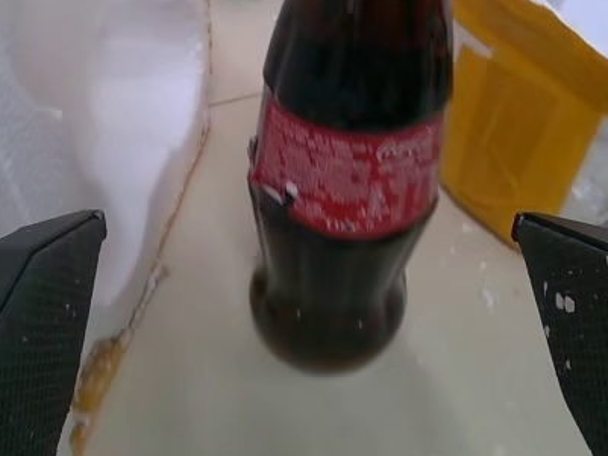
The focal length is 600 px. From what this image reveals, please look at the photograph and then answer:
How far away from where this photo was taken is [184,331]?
0.729 feet

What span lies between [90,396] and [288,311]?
73 millimetres

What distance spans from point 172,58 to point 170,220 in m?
0.069

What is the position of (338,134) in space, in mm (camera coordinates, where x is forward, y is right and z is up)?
(149, 8, 23)

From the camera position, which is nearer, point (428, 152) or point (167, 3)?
point (428, 152)

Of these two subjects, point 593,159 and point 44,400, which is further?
point 593,159

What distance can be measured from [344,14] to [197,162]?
159mm

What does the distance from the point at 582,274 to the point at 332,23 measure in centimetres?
8.1

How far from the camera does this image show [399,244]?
181 millimetres

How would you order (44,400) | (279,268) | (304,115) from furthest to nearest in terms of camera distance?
(279,268)
(304,115)
(44,400)

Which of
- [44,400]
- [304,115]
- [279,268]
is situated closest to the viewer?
[44,400]

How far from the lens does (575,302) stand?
3.52 inches

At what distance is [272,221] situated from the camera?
0.180m

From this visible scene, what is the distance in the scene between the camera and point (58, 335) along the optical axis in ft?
0.260

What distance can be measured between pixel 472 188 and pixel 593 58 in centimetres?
7.9

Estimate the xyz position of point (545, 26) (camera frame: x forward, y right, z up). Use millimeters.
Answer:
(203, 81, 68)

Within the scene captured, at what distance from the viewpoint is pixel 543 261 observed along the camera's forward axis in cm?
9.8

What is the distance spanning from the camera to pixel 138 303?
0.750 feet

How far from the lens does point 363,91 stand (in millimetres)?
143

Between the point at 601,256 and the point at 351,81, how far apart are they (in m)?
0.076

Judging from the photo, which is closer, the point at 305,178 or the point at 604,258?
the point at 604,258

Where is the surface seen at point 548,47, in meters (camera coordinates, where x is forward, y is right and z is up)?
(0.206, 0.083, 0.062)

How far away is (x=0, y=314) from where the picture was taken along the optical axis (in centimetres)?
6.4
